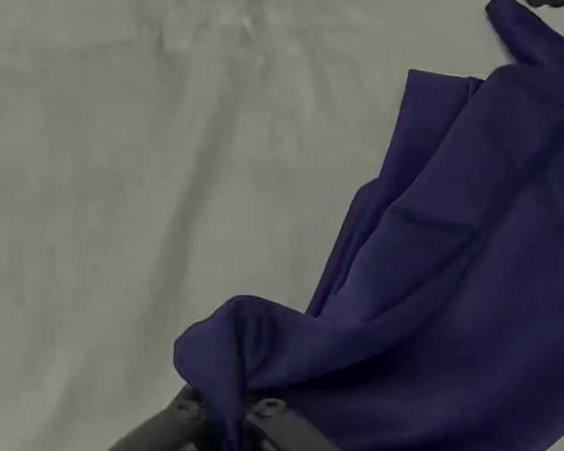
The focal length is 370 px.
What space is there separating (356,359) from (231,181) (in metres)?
0.109

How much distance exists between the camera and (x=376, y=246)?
0.179 meters

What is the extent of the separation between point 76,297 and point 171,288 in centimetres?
4.7

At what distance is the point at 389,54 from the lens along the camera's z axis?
26.7 centimetres

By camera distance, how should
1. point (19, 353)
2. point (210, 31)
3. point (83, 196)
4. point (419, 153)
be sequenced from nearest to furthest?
1. point (19, 353)
2. point (83, 196)
3. point (419, 153)
4. point (210, 31)

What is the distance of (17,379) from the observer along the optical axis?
13.1 cm

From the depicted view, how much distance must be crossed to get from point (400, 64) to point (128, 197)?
0.222 meters

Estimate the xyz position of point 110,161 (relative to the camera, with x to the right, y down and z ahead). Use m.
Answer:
(-0.094, -0.036, 0.187)

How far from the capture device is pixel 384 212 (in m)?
0.191

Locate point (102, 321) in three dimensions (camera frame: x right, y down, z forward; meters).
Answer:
(-0.081, 0.044, 0.151)

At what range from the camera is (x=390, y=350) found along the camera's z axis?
168 millimetres

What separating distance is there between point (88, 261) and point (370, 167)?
0.162m

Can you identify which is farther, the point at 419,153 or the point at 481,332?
the point at 419,153

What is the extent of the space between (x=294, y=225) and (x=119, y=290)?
3.60 inches

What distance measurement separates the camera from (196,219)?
18.0 centimetres

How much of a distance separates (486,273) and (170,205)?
0.177 meters

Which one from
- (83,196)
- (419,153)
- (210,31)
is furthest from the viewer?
(210,31)

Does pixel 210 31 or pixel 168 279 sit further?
pixel 210 31

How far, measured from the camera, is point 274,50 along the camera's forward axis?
248mm

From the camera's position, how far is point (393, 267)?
0.175 m

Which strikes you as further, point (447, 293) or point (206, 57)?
point (206, 57)

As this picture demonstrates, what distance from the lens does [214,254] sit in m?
0.173

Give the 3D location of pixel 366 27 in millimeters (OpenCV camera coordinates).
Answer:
(76, -166, 281)
